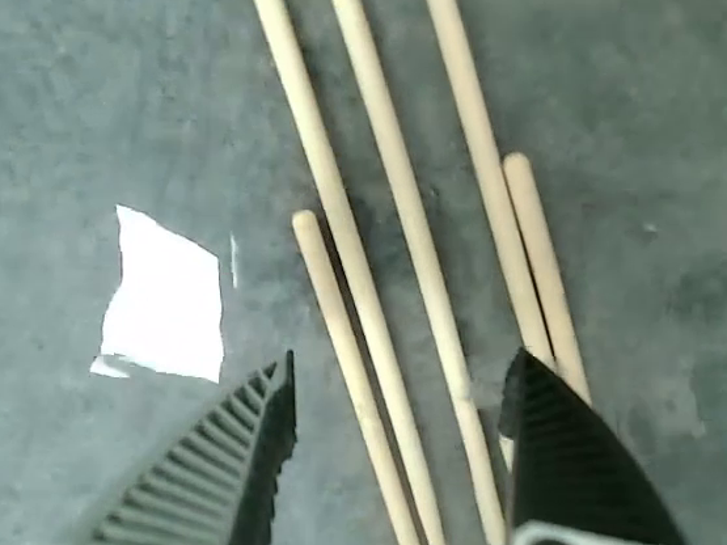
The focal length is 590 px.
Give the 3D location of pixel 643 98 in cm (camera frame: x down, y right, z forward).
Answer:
(-3.9, 6.3, 13.7)

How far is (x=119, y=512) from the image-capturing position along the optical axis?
8.2cm

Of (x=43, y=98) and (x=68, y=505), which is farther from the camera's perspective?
(x=68, y=505)

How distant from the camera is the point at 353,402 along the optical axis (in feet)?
0.502

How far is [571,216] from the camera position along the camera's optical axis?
14.4cm

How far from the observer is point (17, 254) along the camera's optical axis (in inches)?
5.51

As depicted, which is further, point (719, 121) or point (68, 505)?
point (68, 505)

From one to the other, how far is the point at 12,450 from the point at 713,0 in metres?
0.202

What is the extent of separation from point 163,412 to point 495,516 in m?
0.095

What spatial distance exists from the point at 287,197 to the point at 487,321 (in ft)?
0.194

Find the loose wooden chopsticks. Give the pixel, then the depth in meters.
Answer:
(333, 220), 0.138 meters

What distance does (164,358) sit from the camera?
0.492 ft

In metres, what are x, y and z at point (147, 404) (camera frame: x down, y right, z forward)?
(0.035, -0.057, 0.154)

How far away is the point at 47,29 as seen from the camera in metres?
0.126

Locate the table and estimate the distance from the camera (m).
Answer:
(45, 76), 0.128 m

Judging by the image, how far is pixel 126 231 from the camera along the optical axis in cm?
14.0

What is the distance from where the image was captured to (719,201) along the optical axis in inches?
5.70

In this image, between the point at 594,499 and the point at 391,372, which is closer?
the point at 594,499

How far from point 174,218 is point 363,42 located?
2.32 inches
